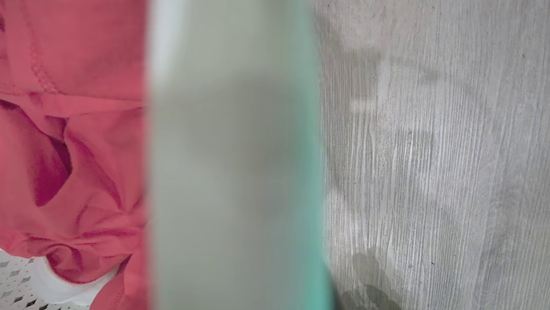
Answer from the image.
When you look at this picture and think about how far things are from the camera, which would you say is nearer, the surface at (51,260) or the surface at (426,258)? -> The surface at (51,260) and the surface at (426,258) differ in depth, and the closer of them is the surface at (51,260).
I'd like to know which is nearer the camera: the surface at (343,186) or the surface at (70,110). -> Between the surface at (343,186) and the surface at (70,110), the one closer to the camera is the surface at (70,110).
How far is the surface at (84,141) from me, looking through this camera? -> In this image, the depth of the surface at (84,141) is roughly 5.7in.
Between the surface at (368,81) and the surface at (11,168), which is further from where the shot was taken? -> In this photo, of the surface at (11,168) and the surface at (368,81), the more distant one is the surface at (368,81).
